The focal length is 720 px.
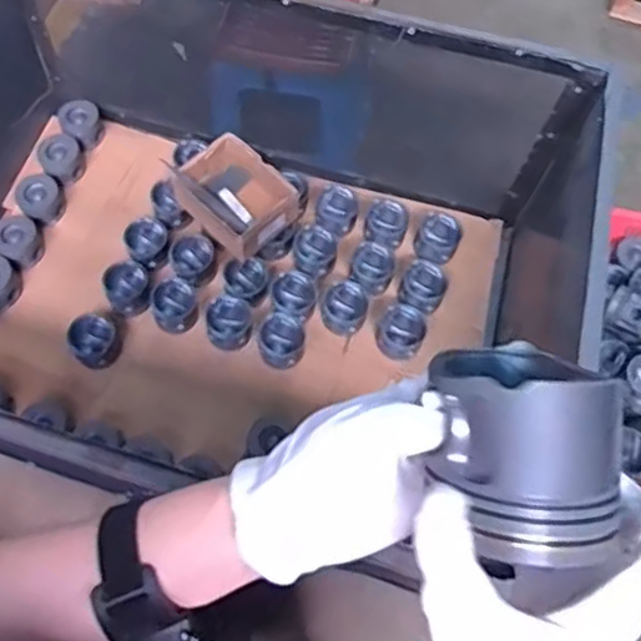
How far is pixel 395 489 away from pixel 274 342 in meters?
0.96

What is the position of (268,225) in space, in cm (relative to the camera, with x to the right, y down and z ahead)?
(-9.6, -17.8, 131.7)

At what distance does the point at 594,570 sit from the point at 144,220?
119.1 cm

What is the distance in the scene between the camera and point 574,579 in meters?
0.33

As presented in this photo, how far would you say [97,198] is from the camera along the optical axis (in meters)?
1.44

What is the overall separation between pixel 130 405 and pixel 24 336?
0.24 metres

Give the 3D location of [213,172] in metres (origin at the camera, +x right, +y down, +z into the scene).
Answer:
(-0.210, -0.291, 1.384)

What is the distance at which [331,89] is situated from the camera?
146.0 cm

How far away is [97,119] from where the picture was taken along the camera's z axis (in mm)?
1507

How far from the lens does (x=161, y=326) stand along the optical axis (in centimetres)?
133.8

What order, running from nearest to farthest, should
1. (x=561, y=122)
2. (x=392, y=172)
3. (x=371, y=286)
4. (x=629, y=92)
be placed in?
(x=629, y=92) → (x=561, y=122) → (x=371, y=286) → (x=392, y=172)

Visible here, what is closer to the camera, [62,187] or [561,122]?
[561,122]

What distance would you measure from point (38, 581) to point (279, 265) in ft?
3.54

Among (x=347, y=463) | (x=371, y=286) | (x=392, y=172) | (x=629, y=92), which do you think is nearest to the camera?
(x=347, y=463)

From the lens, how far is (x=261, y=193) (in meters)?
1.40

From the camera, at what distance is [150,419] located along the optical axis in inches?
51.21

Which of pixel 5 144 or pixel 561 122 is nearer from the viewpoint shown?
pixel 561 122

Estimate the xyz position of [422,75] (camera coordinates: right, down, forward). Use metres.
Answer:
(0.211, -0.510, 1.459)

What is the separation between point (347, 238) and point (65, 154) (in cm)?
61.1

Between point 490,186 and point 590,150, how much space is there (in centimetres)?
50.4

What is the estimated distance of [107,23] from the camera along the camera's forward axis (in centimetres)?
184.6

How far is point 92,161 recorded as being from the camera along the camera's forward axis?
149.3cm

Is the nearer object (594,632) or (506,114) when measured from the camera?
(594,632)
